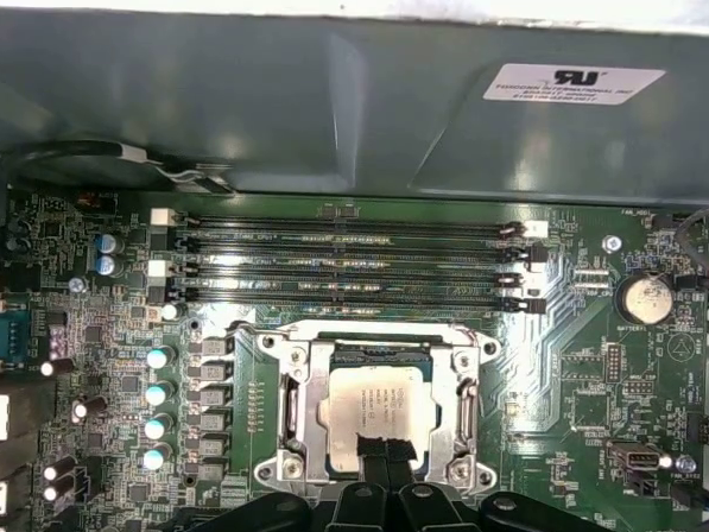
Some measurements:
estimated depth of the spot at [687, 197] - 19cm
the spot at [533, 405] vs the spot at [89, 31] depth delta - 12cm
the spot at [683, 391] depth estimate - 20cm
estimated depth of the spot at [183, 507] - 20cm
the spot at [597, 481] range from camera - 20cm
